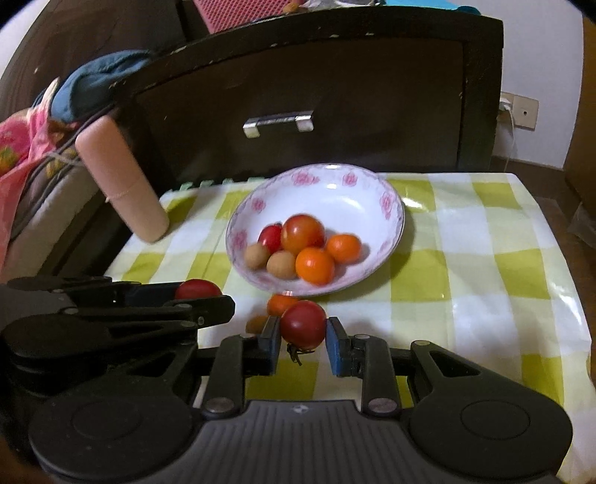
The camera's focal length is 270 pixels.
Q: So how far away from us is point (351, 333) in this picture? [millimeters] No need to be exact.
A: The depth of point (351, 333) is 224 mm.
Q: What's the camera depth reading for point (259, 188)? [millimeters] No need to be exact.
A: The estimated depth of point (259, 188) from the camera is 326 mm.
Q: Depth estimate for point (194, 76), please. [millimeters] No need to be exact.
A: The distance between the lens and point (194, 76) is 291 mm.
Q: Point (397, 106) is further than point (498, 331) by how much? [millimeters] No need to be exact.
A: The range offset of point (397, 106) beyond point (498, 331) is 96 mm.
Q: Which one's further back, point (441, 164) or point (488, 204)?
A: Comparing how far point (441, 164) and point (488, 204) are from the camera, the farther is point (441, 164).
